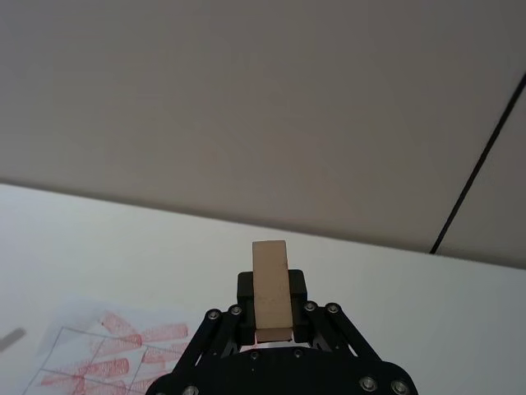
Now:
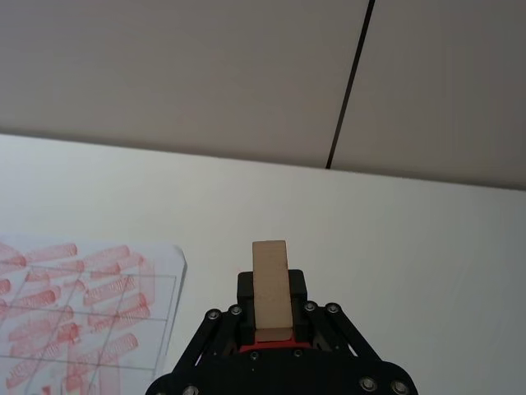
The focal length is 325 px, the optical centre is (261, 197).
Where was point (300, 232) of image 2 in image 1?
[422, 328]
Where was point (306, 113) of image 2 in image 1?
[426, 198]
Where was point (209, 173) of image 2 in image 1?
[316, 252]
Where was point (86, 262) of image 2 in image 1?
hidden
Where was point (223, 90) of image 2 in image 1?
[340, 173]
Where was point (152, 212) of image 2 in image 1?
hidden
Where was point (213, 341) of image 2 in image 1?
on the gripper
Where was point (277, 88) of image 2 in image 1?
[399, 173]
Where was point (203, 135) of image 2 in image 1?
[309, 211]
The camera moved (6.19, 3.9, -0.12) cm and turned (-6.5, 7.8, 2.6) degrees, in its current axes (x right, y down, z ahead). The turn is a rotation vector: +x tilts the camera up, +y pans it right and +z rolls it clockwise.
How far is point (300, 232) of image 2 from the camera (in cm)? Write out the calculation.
Same point in image 1: (422, 328)
Lens distortion: small
Corrected for the turn = (422, 328) rotated by (6.5, -7.8, -2.6) degrees = (370, 275)
Disparity in x = 370 - 300 = 70 px
Pixels from centre = 370 - 261 = 109 px
Depth = (focal length · move right - pixels from centre · move ahead) / disparity = (325 · 6.19 - 109 · (-0.12)) / 70 = (2011.75 - (-13.08)) / 70 = 2024.83 / 70 = 28.9 cm
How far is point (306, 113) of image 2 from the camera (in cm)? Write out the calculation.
Same point in image 1: (426, 198)
Lens distortion: small
Corrected for the turn = (426, 198) rotated by (6.5, -7.8, -2.6) degrees = (374, 156)
Disparity in x = 374 - 306 = 68 px
Pixels from centre = 374 - 261 = 113 px
Depth = (focal length · move right - pixels from centre · move ahead) / disparity = (325 · 6.19 - 113 · (-0.12)) / 68 = (2011.75 - (-13.56)) / 68 = 2025.31 / 68 = 29.8 cm
